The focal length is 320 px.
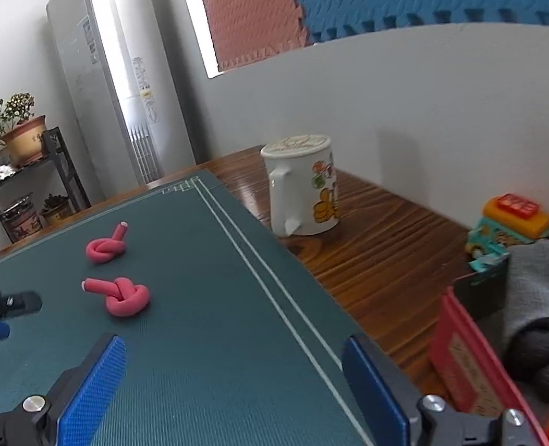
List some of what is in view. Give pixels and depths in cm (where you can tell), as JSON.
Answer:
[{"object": "red box", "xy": [495, 396]}, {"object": "toy bus", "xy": [505, 229], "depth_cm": 23.4}, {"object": "white mug", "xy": [305, 192], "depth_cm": 35.5}]

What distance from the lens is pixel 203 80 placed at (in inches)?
46.69

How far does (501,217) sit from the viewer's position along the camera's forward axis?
237mm

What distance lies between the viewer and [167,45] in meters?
1.30

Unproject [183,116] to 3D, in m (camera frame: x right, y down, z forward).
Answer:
(-0.439, -0.538, 1.492)

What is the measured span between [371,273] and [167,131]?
4.249 feet

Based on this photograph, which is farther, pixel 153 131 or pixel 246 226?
pixel 153 131

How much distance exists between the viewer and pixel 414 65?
1.043 ft

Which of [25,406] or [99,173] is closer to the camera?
[25,406]

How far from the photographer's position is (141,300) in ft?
0.97

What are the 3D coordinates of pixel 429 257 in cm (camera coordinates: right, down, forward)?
(15.9, 3.1, 29.9)

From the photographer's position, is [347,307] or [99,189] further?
[99,189]

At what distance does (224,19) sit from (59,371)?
0.95 m

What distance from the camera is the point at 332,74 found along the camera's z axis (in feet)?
1.55

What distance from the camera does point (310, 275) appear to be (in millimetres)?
307

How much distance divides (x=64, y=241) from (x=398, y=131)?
0.62 m

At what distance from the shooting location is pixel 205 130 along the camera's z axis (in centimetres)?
145.3

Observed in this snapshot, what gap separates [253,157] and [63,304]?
1.755 ft
